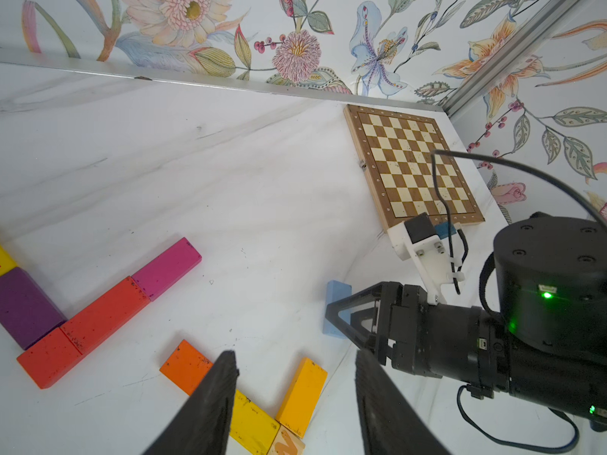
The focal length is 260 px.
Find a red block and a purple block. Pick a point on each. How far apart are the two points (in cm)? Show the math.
Red block: at (104, 316), depth ≈ 22.1 cm
Purple block: at (13, 296), depth ≈ 20.6 cm
Gap across the image ≈ 6.6 cm
Depth gap = 22.1 - 20.6 = 1.5 cm
Straight-line distance = √(gap across the image² + depth gap²) = √(6.6² + 1.5²) = 6.8 cm
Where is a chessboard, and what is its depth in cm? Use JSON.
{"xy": [397, 139], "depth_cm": 49.0}
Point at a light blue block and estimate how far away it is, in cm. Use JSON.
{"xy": [339, 289], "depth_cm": 31.8}
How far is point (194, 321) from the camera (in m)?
0.259
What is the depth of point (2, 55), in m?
0.306
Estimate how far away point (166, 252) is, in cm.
26.1
